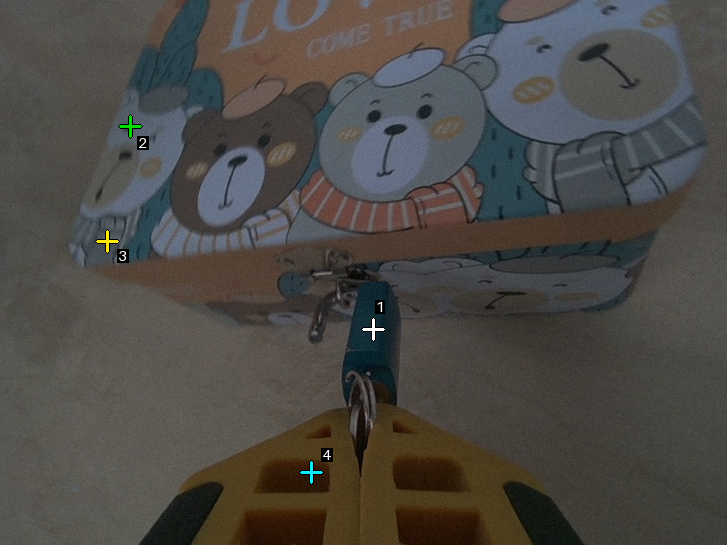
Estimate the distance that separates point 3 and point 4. roughly 10.8 cm
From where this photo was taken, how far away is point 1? roughly 9.4 cm
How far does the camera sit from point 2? roughly 16.2 cm
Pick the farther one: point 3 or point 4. point 3
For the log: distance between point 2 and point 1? roughly 12.8 cm
